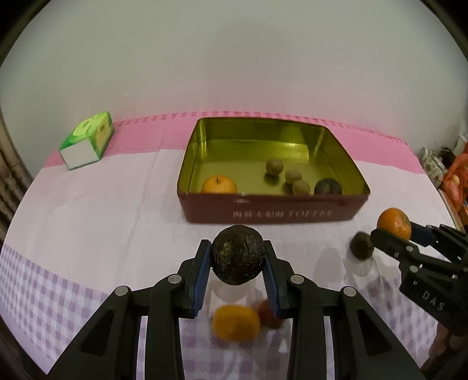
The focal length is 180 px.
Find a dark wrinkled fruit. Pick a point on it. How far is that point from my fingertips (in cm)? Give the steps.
Where the fingertips would meet: at (234, 244), depth: about 13.1 cm
Dark wrinkled fruit: at (237, 252), depth: about 9.6 cm
Ahead = object depth - fingertip depth = 9.6 - 13.1 = -3.5 cm
Right of the fingertips: about 0.2 cm
Down from the fingertips: about -0.4 cm
Total distance = sqrt(ahead^2 + right^2 + down^2) = sqrt((-3.5)^2 + 0.2^2 + (-0.4)^2) = 3.5 cm
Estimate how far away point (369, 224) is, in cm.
20.5
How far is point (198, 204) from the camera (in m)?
0.178
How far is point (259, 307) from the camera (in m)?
0.132
